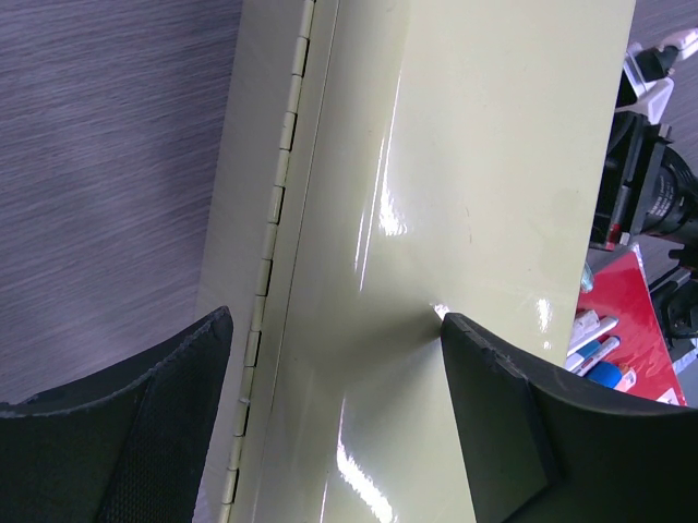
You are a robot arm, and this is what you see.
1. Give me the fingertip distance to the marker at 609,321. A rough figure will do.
Approx. 43 centimeters
